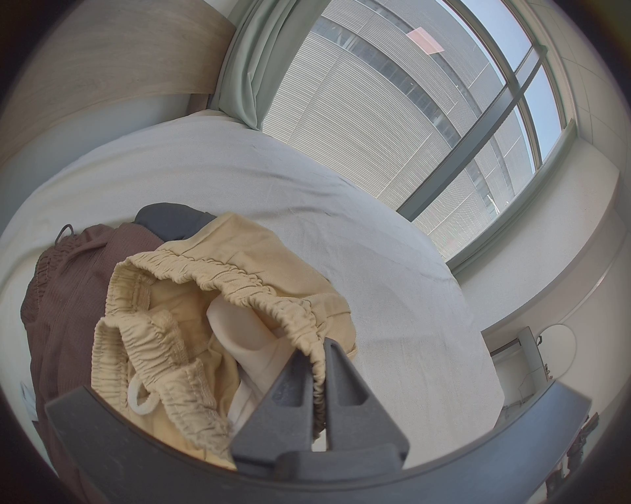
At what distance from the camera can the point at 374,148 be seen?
1.041 metres

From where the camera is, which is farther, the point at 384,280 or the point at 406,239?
the point at 406,239

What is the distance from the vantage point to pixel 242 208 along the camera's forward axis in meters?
0.320

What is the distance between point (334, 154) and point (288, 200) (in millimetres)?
852

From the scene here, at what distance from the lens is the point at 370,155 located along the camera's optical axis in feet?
3.528

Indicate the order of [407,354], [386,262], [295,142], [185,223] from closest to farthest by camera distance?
[185,223], [407,354], [386,262], [295,142]

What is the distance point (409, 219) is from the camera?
1.309 meters

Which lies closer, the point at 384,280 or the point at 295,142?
the point at 384,280

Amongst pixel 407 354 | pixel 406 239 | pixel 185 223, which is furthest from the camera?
pixel 406 239

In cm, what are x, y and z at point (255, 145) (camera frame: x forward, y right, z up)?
(59.5, -24.0, 43.2)

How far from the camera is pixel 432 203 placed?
123.3 cm

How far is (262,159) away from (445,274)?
122.9cm

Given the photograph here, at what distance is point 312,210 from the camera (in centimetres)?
48.0

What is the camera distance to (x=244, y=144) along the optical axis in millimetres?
539

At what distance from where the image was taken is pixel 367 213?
0.763m

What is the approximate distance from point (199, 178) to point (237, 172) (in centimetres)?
11.5

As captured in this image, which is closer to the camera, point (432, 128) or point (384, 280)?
point (384, 280)

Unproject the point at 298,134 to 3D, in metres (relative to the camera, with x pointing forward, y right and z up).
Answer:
(0.970, -0.105, 0.771)

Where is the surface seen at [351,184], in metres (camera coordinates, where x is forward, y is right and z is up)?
(0.987, 0.224, 0.417)

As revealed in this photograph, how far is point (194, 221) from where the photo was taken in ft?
0.639

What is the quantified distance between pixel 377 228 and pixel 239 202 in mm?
558

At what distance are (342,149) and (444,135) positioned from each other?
82.4 centimetres

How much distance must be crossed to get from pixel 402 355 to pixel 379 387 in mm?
107
